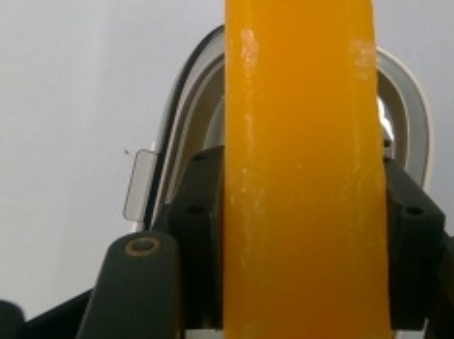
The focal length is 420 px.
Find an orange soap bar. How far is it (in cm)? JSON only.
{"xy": [307, 334], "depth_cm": 7.9}
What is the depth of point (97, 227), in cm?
18.3
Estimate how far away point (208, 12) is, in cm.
19.0
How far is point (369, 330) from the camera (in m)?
0.08
